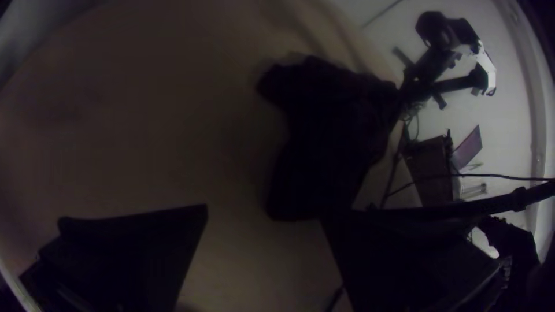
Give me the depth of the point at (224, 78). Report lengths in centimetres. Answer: 29.7 centimetres.
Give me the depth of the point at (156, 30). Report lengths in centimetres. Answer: 25.9 centimetres.
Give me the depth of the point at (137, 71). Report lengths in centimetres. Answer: 23.6 centimetres.
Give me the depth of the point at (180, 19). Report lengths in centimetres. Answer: 28.2 centimetres.
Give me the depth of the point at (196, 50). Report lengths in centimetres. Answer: 28.6 centimetres.
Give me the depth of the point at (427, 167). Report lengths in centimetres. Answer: 74.8 centimetres.
